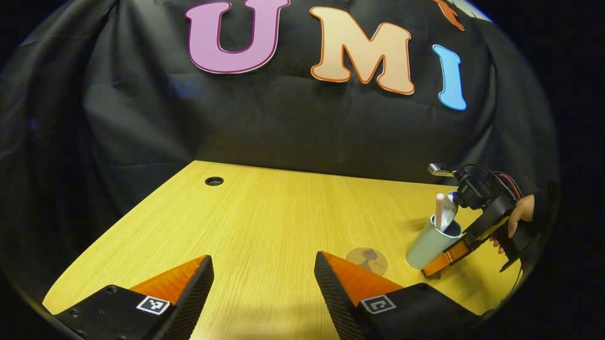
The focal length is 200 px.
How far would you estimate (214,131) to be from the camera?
54.7cm

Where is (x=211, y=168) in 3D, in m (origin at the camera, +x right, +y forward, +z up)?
(-0.288, 0.582, 0.005)

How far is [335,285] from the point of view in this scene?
97 millimetres

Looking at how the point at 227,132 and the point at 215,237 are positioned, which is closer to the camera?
the point at 215,237

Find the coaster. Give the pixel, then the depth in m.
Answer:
[366, 258], 0.324 m

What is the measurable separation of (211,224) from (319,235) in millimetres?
223

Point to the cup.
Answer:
(429, 247)

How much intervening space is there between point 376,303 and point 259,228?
340mm

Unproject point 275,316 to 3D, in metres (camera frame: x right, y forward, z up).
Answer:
(-0.024, 0.198, -0.227)

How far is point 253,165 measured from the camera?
62.4 centimetres

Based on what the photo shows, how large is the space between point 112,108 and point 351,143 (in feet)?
2.52

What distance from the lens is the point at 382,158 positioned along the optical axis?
25.10 inches

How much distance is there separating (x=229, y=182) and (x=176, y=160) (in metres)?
0.22

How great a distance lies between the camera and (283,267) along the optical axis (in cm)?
29.2

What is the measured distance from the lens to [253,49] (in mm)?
426

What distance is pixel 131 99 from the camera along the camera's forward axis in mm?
390

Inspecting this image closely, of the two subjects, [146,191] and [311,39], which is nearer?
[311,39]

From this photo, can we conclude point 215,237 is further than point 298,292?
Yes

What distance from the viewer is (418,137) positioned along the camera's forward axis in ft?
1.98
